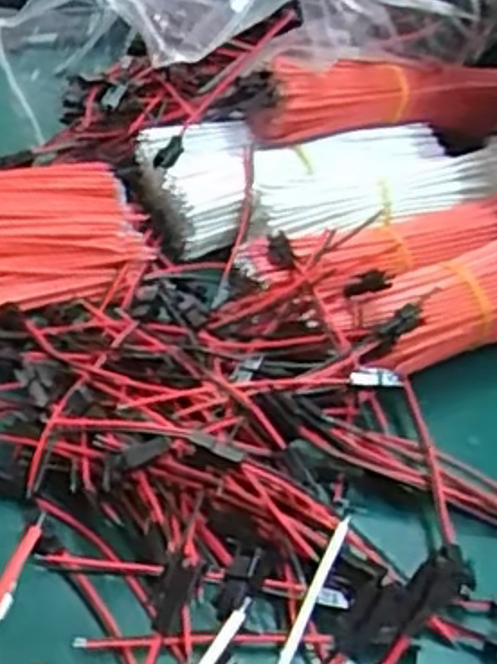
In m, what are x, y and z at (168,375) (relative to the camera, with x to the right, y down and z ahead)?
(-0.029, 0.016, 0.375)

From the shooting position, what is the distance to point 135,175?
0.511m

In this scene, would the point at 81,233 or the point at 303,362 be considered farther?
the point at 81,233

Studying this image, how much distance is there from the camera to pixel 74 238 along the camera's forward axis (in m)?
0.454

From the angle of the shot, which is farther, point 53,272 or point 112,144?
point 112,144

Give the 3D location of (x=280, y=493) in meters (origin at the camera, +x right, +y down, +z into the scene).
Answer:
(0.010, 0.051, 0.332)

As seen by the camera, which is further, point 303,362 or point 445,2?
point 445,2

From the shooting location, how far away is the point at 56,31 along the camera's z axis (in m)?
0.559

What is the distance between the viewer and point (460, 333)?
1.348 feet

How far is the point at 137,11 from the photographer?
47.4 centimetres

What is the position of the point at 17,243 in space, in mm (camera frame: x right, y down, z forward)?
(-101, -39, 449)

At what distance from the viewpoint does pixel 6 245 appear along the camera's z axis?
449 mm

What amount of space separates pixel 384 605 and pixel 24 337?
0.754 feet

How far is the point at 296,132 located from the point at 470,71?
10.1 cm

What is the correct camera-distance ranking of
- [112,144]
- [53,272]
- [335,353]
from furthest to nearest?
[112,144] → [53,272] → [335,353]

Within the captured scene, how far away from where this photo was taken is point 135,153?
0.506 meters

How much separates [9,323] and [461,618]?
8.20 inches

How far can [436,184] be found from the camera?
47.9 centimetres

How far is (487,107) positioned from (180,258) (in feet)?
0.587

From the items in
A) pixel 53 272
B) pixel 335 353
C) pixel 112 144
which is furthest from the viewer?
pixel 112 144

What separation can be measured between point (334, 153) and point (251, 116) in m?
0.043

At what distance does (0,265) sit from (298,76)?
0.161 m

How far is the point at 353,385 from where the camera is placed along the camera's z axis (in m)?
0.377
